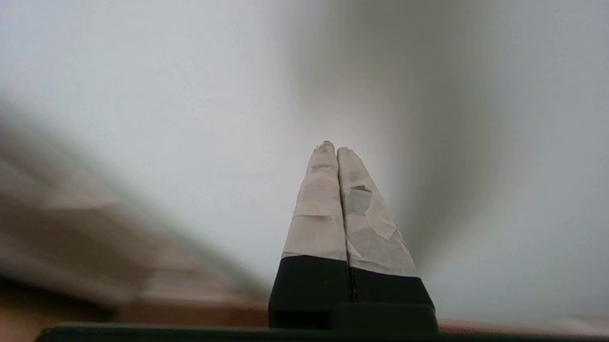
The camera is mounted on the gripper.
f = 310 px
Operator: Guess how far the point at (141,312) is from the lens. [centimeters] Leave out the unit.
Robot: 99.9
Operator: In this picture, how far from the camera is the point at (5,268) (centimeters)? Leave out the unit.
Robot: 66.3
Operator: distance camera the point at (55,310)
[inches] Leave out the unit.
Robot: 33.3
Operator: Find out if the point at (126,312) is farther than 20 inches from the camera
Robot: yes
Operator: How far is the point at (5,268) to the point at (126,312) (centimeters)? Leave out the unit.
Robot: 42.0
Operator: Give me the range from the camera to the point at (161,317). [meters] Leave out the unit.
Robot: 1.005
